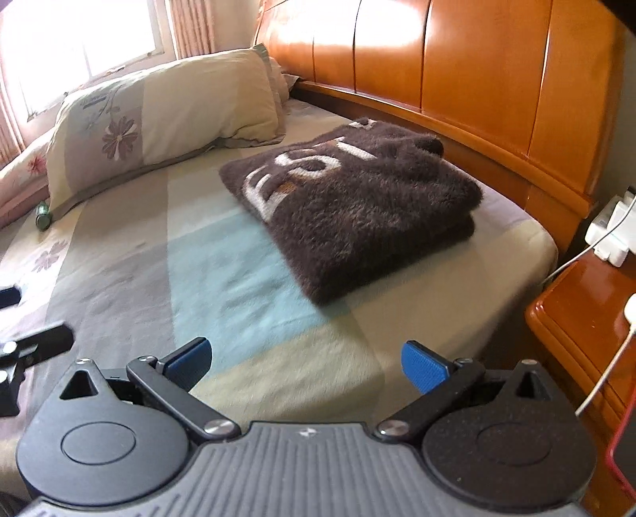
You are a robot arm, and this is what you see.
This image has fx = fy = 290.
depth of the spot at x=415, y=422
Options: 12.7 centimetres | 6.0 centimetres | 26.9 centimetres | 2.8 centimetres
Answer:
6.0 centimetres
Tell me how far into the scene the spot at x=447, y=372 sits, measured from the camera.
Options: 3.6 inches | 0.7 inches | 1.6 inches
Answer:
3.6 inches
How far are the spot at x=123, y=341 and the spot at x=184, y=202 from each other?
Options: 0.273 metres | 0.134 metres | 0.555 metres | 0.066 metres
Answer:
0.273 metres
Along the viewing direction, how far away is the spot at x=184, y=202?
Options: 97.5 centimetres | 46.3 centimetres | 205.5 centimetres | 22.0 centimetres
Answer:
46.3 centimetres
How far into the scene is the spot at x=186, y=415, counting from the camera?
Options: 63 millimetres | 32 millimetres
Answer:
63 millimetres
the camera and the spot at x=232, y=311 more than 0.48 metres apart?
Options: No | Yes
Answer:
No
